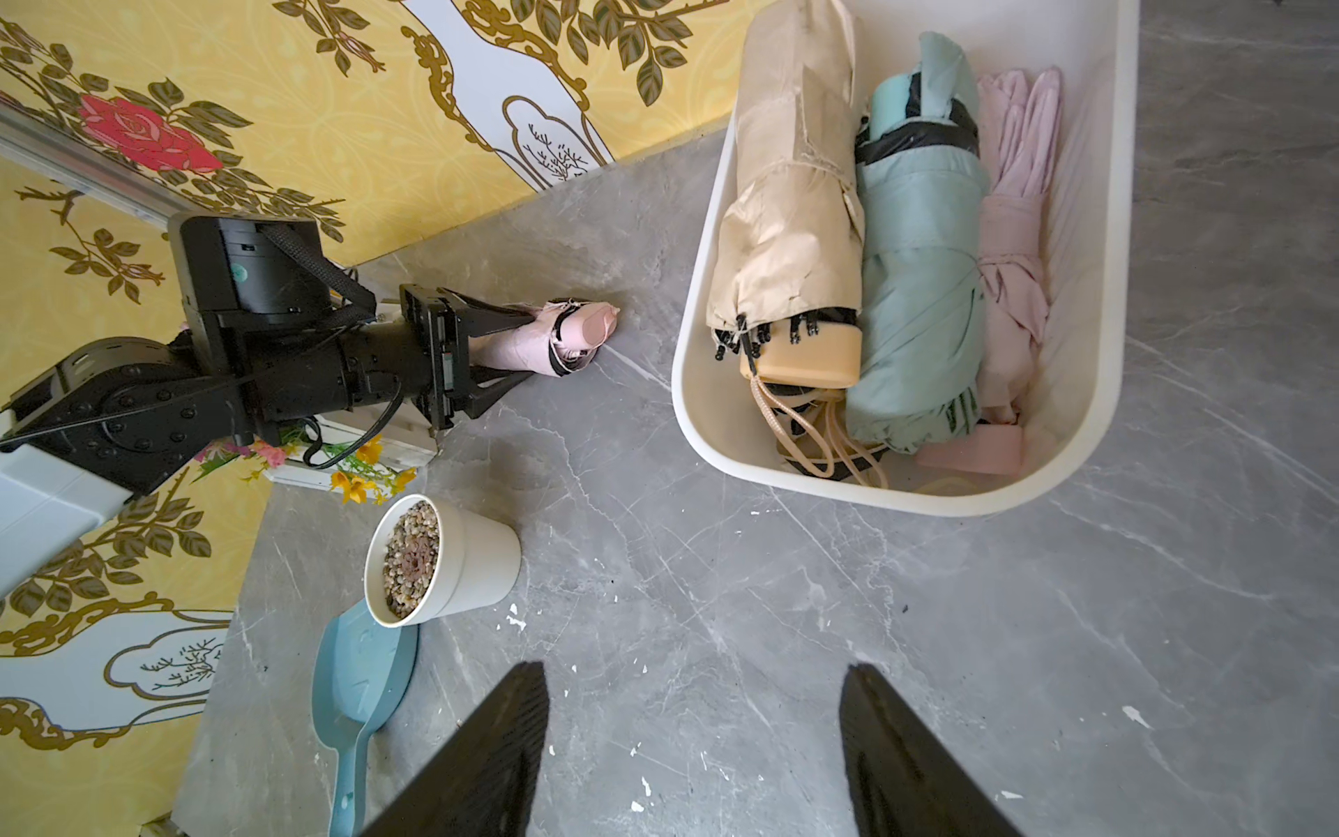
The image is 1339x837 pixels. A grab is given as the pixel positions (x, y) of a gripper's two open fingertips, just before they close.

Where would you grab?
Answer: [[454, 627], [475, 499]]

